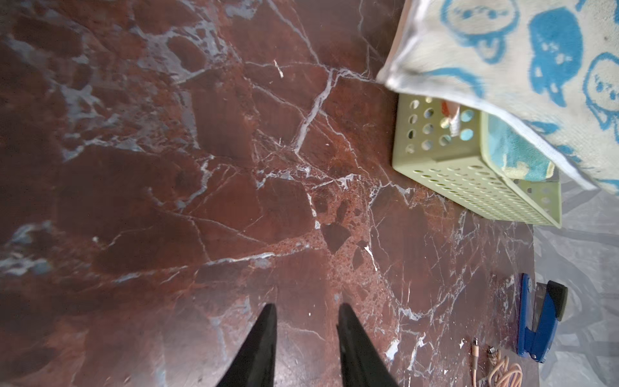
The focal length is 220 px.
**Question:** To slip past the green basket at pixel <469, 181> without contact, should the gripper travel along the right or left part of the frame?
a. right
b. left
**Answer:** b.

**Question:** Suppose you stand behind the camera facing the same way. Which shoulder, left or right, is the green basket at pixel <469, 181> closer to?
a. right
b. left
**Answer:** a.

**Question:** If this photo were printed on thin paper, held up to a light and viewed from the back, on which side would the blue-bunny towel at pixel <519, 67> be: left or right?
a. right
b. left
**Answer:** b.

